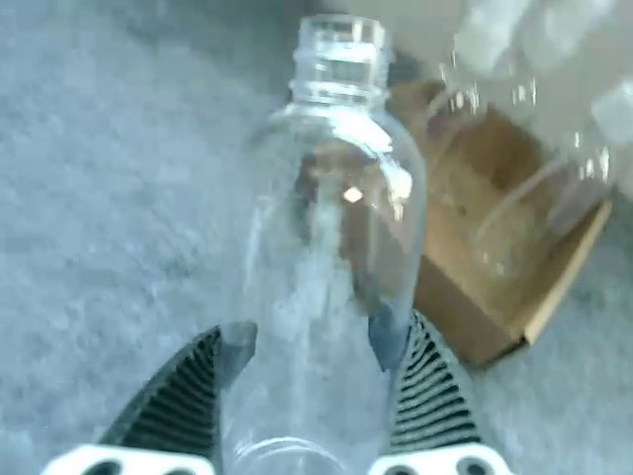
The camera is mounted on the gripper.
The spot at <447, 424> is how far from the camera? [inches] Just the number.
3.4
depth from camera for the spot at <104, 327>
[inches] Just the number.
8.1
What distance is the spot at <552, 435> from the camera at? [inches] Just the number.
9.5
